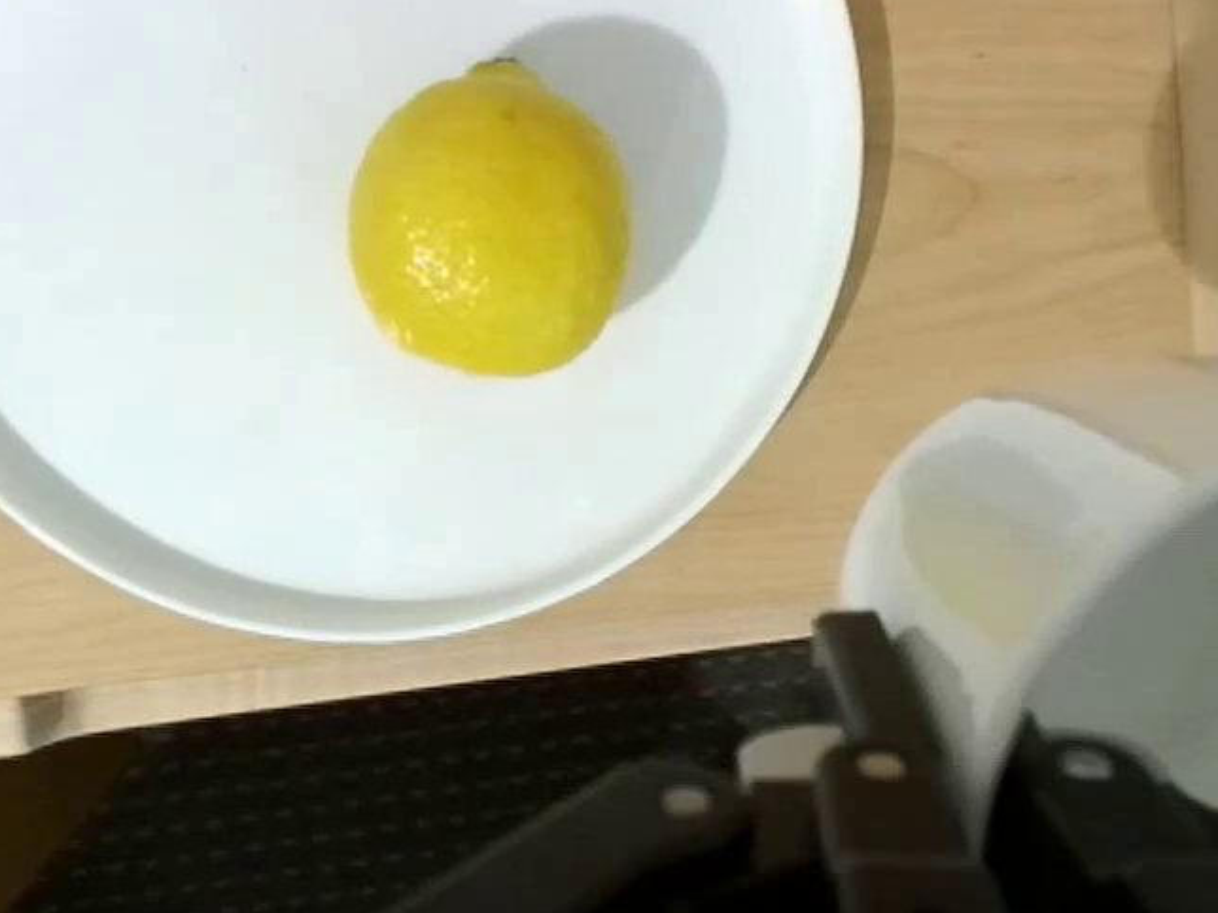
the glossy yellow lemon at pixel column 485, row 206 real width: 6.4 centimetres
the glossy yellow lemon at pixel column 485, row 206 distance from viewpoint: 31.0 centimetres
